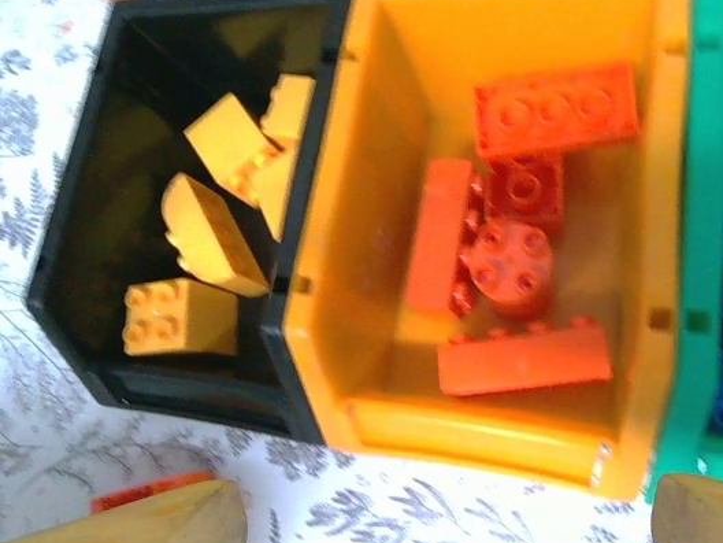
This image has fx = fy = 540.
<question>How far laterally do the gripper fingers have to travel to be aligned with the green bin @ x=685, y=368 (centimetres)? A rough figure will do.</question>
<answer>right 7</answer>
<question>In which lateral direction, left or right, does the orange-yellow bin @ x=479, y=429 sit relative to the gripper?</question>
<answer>right</answer>
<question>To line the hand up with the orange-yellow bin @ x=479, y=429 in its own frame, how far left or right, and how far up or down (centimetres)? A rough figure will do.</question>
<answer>right 1, then down 5</answer>
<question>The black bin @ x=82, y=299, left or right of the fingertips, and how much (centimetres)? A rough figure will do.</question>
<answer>left 15</answer>
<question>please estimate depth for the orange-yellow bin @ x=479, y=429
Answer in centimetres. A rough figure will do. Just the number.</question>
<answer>19</answer>
